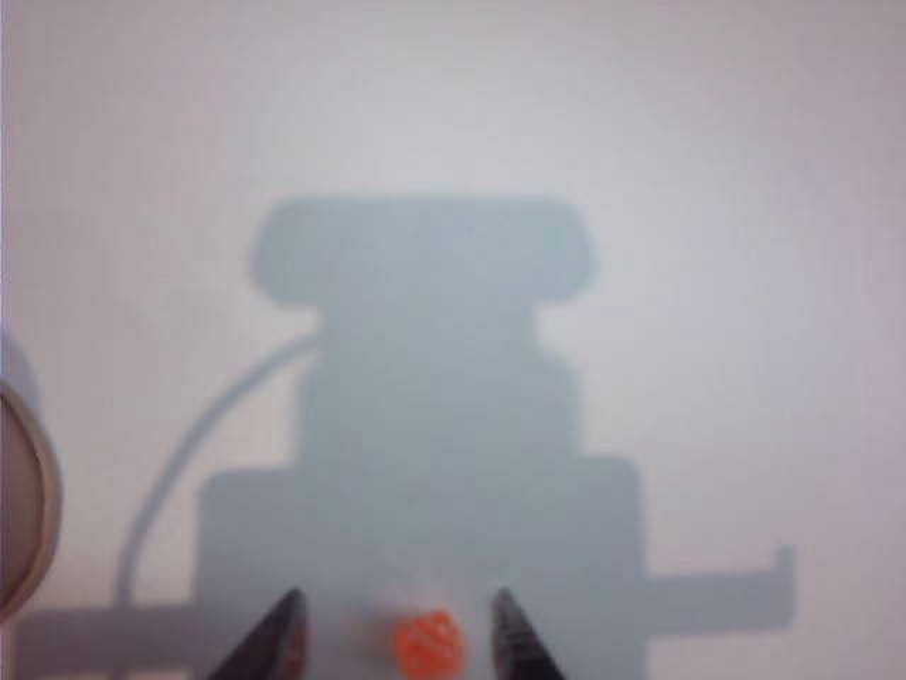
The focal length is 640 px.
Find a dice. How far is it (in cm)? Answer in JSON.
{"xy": [426, 643], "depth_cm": 15.1}
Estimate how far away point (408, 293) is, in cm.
16.4
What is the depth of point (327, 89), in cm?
16.6
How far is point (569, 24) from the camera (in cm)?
17.5
